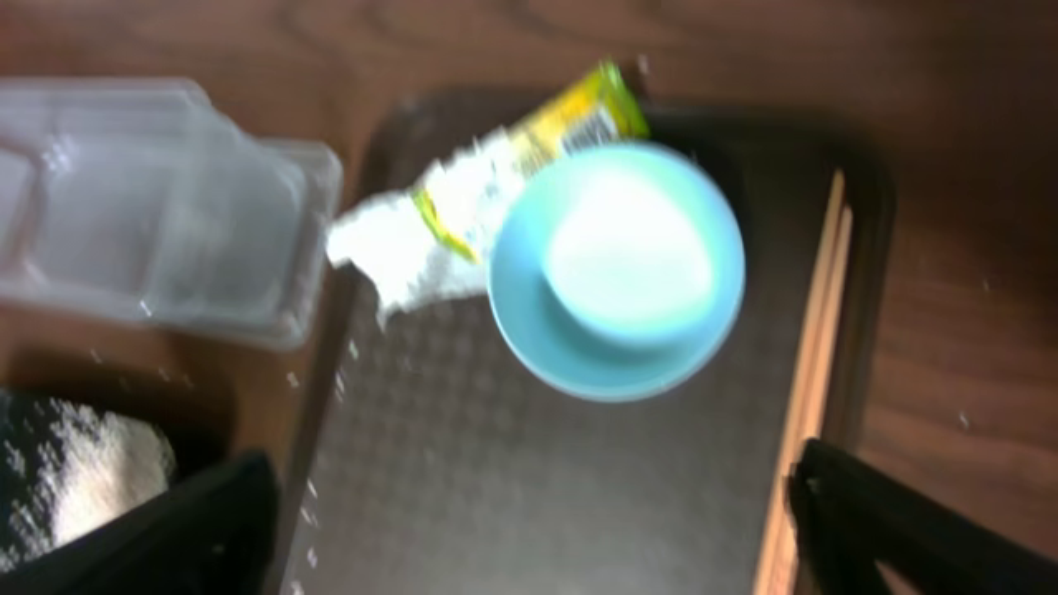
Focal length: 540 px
how wide the blue bowl is (cm)? Number only. 11.9
What's the range from the camera to the blue bowl (cm)? Number only. 27.4
Measure the straight-line distance from the blue bowl near (607, 371) to the brown serving tray near (493, 486). I need it in cm. Number only. 9.4
Give the depth of the brown serving tray relative to the camera. I need it in cm. Number only. 29.9
